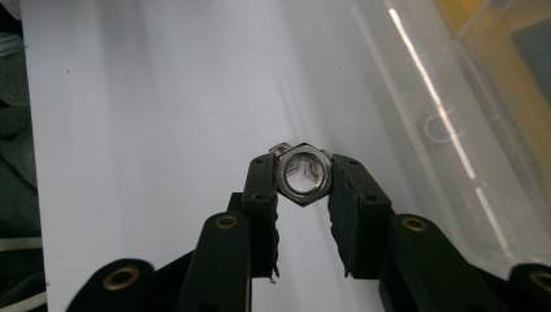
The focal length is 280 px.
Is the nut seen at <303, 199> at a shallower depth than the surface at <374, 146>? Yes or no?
Yes.
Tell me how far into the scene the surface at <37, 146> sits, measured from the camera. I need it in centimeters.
Roughly 22.6 cm.
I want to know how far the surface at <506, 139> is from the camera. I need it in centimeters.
Roughly 18.5 cm.
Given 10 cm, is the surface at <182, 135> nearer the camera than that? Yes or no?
No.
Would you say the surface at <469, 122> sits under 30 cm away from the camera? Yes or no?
Yes.
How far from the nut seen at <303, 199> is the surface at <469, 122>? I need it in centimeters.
Roughly 16.1 cm.
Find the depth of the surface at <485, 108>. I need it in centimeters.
Roughly 19.3 cm.
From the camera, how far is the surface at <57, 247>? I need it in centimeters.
Roughly 20.3 cm.
